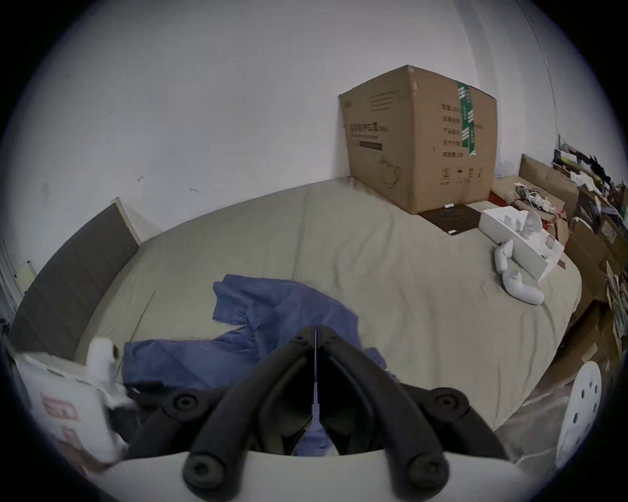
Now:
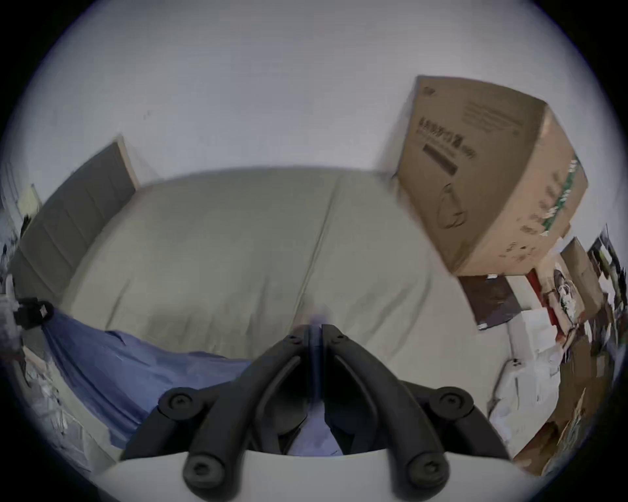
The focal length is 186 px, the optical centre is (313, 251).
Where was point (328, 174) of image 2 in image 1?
[298, 190]
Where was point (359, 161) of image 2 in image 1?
[318, 175]
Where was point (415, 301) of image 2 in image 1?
[385, 232]
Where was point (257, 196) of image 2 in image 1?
[248, 216]
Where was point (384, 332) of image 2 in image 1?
[367, 253]
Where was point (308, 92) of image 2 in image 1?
[266, 133]
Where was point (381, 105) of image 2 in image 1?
[320, 126]
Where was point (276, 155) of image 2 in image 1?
[254, 189]
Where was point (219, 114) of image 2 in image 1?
[202, 165]
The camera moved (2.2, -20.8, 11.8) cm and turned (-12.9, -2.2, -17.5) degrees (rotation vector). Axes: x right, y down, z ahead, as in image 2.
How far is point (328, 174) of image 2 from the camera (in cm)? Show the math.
Same point in image 1: (298, 190)
Lens distortion: small
Corrected for the turn = (298, 190) rotated by (12.9, 2.2, 17.5) degrees = (332, 139)
Disparity in y = 139 - 174 = -35 px
Pixels from centre = 139 - 251 = -112 px
Depth = (focal length * move down - pixels from centre * move ahead) / disparity = (186 * (-20.8) - (-112) * 11.8) / (-35) = (-3868.8 - (-1321.6)) / (-35) = -2547.2 / (-35) = 72.8 cm
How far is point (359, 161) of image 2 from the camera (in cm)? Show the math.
Same point in image 1: (318, 175)
Lens distortion: too large to triangulate
Depth ≈ 78.3 cm
